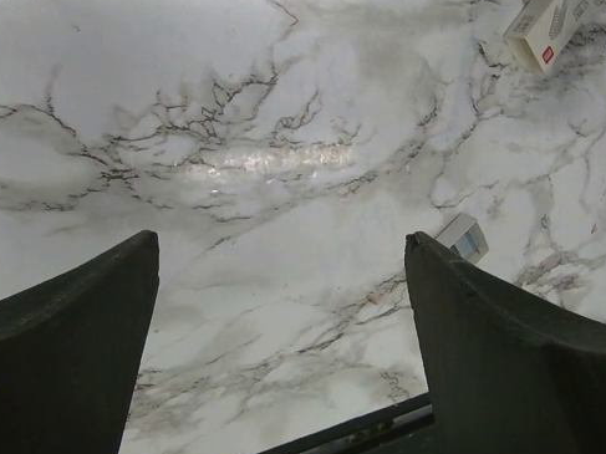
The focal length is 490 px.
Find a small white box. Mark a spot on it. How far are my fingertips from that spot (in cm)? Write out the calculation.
Where the fingertips would meet: pixel (282, 241), depth ≈ 14.9 cm
Small white box: pixel (561, 5), depth ≈ 28.0 cm
Forward = object depth − fingertip depth = 28.0 − 14.9 = 13.1 cm
Right of the fingertips ≈ 15.6 cm
Down from the fingertips ≈ -12.0 cm
Distance = √(forward² + right² + down²) = √(13.1² + 15.6² + (-12.0)²) = 23.6 cm
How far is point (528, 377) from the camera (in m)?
0.07
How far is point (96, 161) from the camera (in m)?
0.20
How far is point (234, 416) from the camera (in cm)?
27.6
